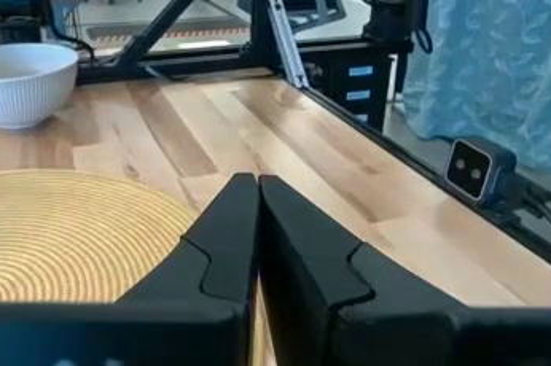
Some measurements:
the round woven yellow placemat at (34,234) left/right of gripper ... left
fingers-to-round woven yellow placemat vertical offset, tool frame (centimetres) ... down 16.8
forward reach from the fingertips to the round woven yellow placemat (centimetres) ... 24.6
